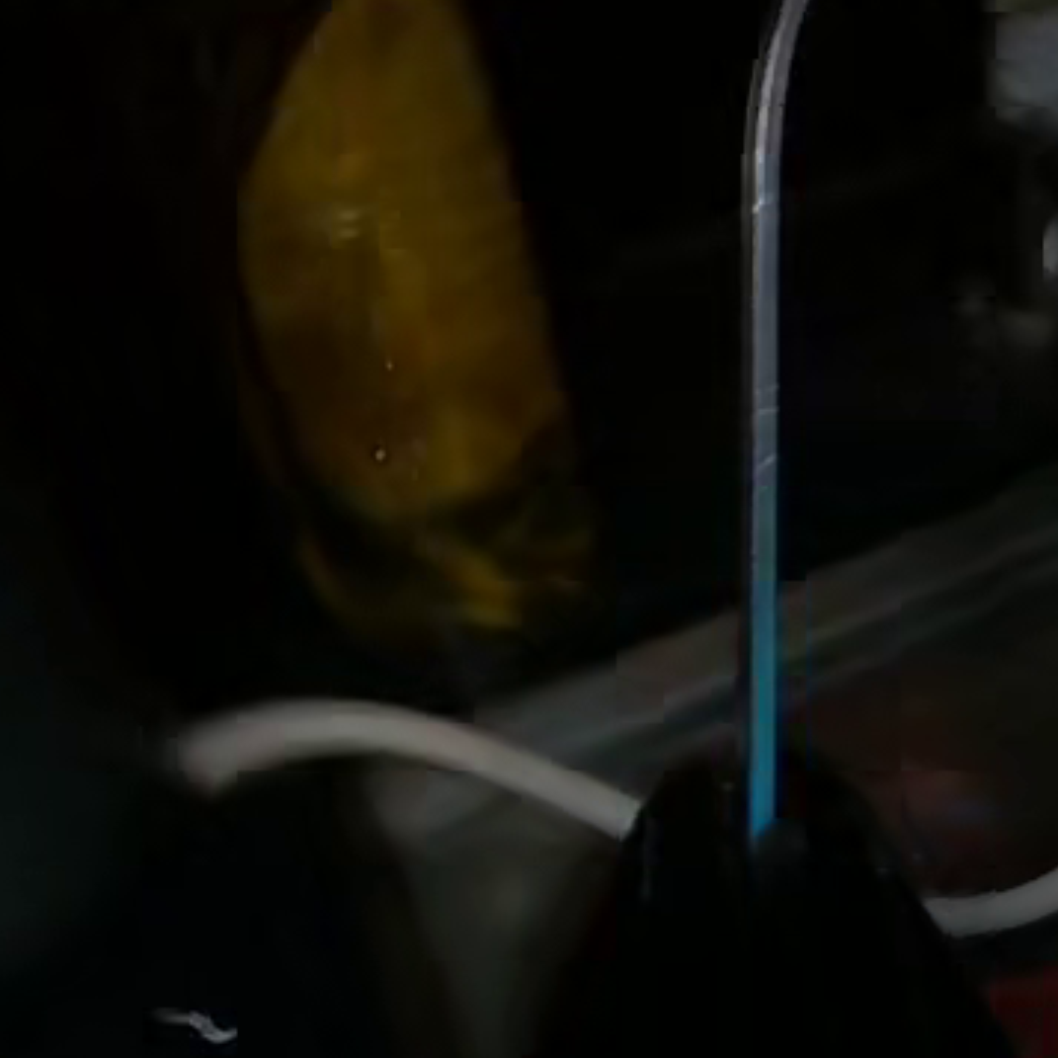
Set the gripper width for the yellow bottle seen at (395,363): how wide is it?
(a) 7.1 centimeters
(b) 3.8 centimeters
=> (a)
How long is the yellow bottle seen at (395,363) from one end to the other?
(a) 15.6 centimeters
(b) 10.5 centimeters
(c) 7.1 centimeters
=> (a)
